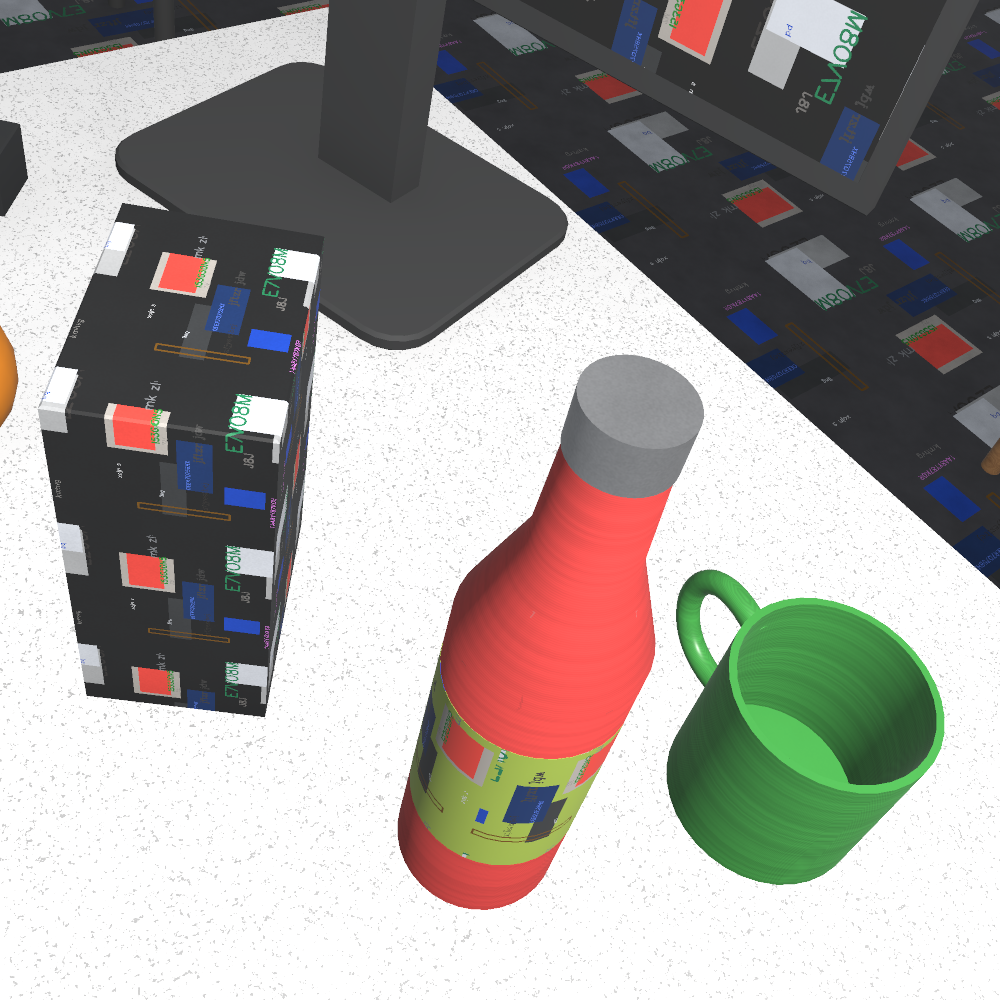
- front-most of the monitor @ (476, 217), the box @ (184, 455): The box.
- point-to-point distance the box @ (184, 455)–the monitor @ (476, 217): 36.7 centimeters.
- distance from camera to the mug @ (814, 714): 48.7 centimeters.
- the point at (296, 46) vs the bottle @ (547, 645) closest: The bottle @ (547, 645).
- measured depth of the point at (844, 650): 45.5 centimeters.
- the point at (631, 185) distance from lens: 191.7 centimeters.
